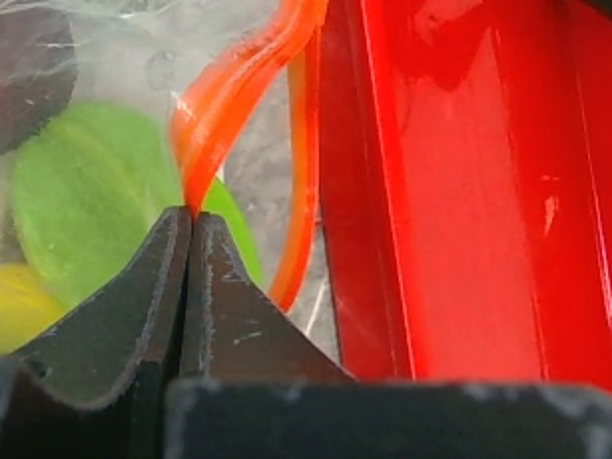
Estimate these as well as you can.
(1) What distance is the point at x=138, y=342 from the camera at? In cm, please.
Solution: about 8.6 cm
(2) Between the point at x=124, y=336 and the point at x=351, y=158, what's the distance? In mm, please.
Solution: about 326 mm
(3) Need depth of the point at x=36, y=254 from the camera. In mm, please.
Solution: about 254 mm
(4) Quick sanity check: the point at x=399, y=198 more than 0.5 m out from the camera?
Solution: no
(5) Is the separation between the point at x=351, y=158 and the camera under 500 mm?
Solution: yes
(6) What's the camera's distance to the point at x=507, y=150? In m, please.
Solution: about 0.546 m
